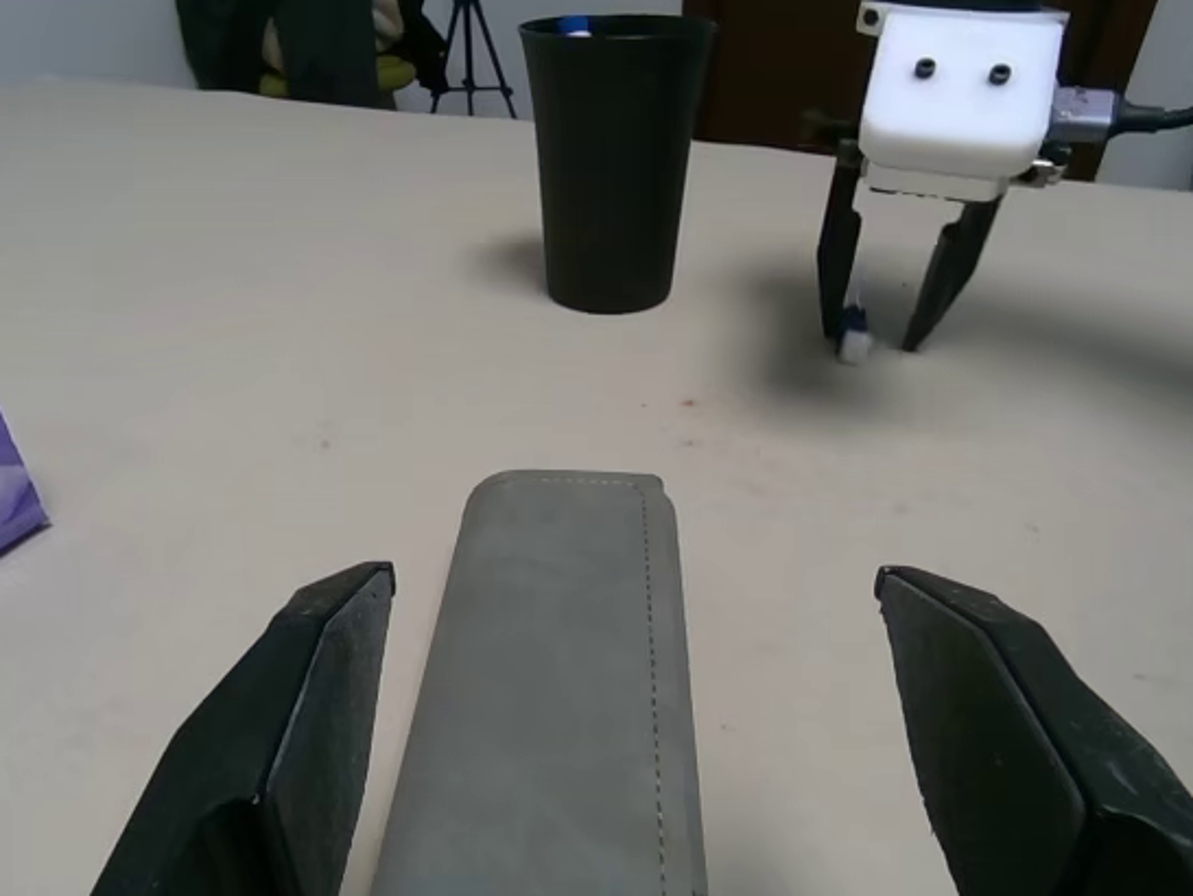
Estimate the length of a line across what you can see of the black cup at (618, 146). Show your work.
True size ≈ 13.4 cm
Endpoints: (618, 16), (618, 311)
Apparent size = 311 - 16 = 295 px
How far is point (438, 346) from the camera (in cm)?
37.3
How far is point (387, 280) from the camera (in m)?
0.437
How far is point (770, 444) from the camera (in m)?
0.303
